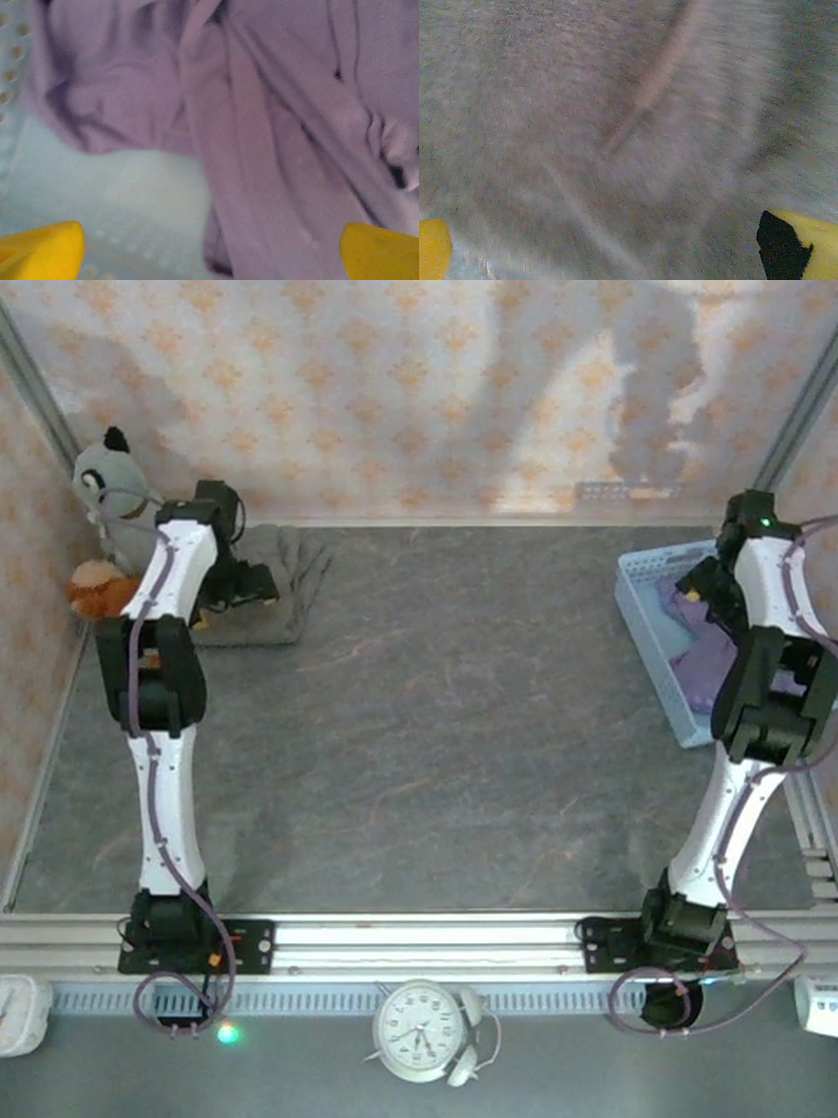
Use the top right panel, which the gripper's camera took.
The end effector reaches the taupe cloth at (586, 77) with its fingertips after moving 0.6 centimeters to the left, 3.0 centimeters up and 4.6 centimeters forward.
